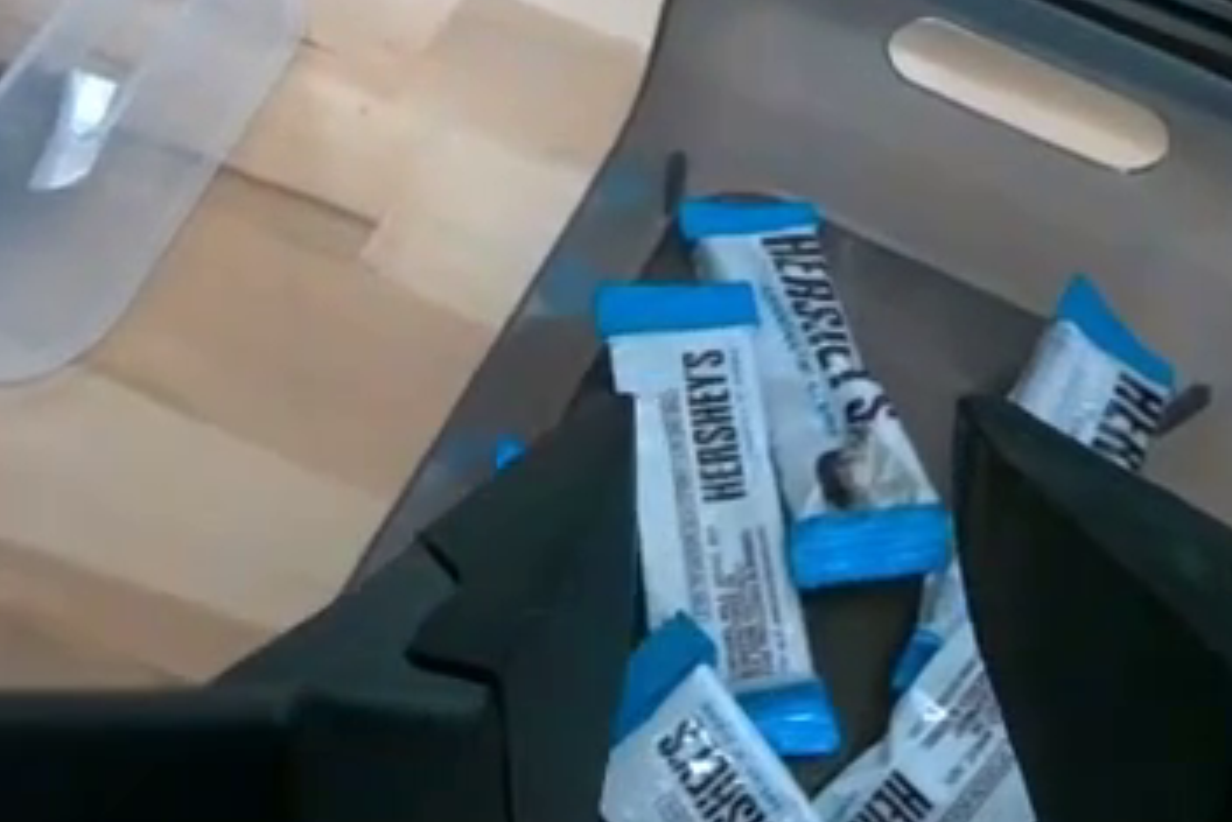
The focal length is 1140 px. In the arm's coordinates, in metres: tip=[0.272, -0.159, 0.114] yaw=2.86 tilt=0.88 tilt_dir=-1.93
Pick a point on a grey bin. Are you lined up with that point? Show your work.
Grey bin: at (1006, 344)
Where the gripper would land, going straight down: (723, 666)
Offset right in the image ~ 0.067 m
Offset up in the image ~ 0.075 m
Image right, in the arm's axes = (cos(yaw), sin(yaw)) = (cos(2.86), sin(2.86)) = (-0.961, 0.278)
Image up, in the arm's axes = (-sin(yaw), cos(yaw)) = (-0.278, -0.961)
Move = offset right * image right + offset up * image up = 0.067 * (-0.961, 0.278) + 0.075 * (-0.278, -0.961) = (-0.085, -0.053) m
Goal = tip + move = (0.272, -0.159) + (-0.085, -0.053) = (0.187, -0.212) m
Distance to move = sqrt((-0.085)**2 + (-0.053)**2) = 0.100 m
Lined up (within 0.02 m)? 0.100 >= 0.02, so no
